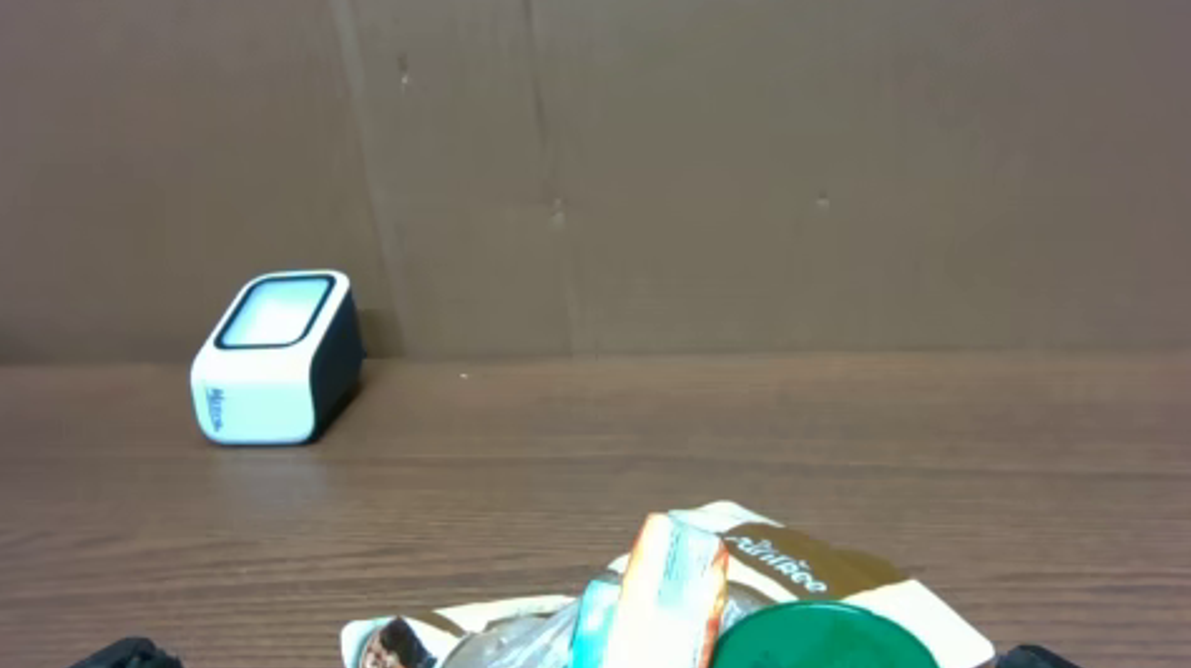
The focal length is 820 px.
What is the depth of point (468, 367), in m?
0.656
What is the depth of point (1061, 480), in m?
0.433
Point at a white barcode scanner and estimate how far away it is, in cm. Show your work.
Location: (275, 367)
Edge pixels: (197, 357), (363, 357)
Size in the image = 363 - 197 = 166 px
Actual size ≈ 11.4 cm
Distance = focal length · actual size / size in the image = 820 · 11.4 / 166 = 56.3 cm
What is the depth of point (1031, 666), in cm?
8.7
